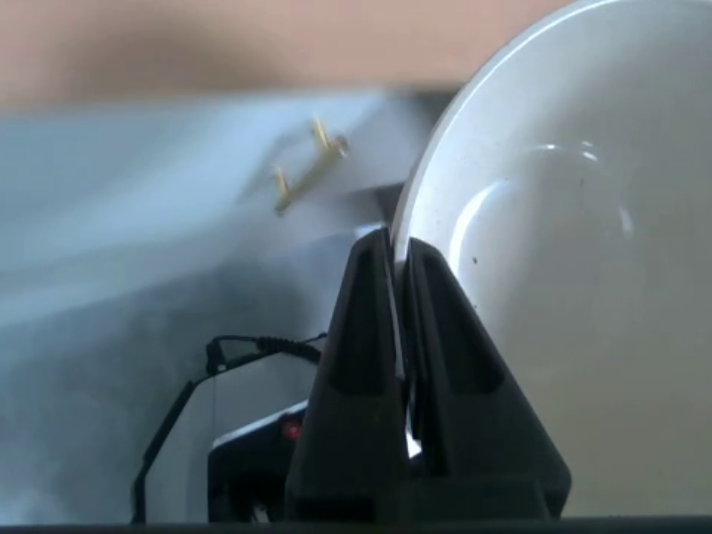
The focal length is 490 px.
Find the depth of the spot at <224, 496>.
Approx. 67.3 cm
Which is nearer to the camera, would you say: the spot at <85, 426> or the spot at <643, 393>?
The spot at <643, 393>
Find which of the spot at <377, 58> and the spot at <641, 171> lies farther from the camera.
The spot at <377, 58>
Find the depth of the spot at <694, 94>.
Approx. 13.5 cm
